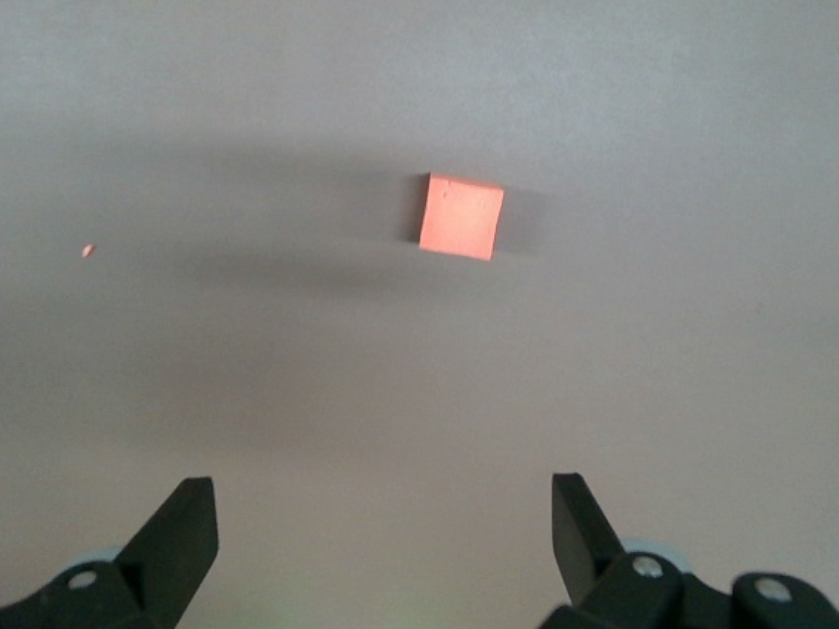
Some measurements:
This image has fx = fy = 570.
**Question:** How far does the hand have to reach forward to get level with the orange block at pixel [460, 215]?
(a) 161mm
(b) 327mm
(c) 229mm
(d) 113mm
**Answer:** b

**Question:** Sideways move to line up with the orange block at pixel [460, 215], please.
(a) 46mm to the right
(b) 46mm to the left
**Answer:** a

